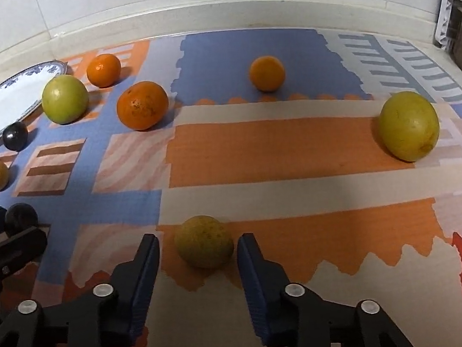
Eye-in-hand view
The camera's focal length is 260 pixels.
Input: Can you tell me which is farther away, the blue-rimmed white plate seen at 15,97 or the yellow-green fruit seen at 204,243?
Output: It's the blue-rimmed white plate.
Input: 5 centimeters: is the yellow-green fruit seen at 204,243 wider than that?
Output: Nope
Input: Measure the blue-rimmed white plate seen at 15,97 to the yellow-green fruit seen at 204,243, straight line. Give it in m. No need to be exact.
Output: approx 0.37 meters
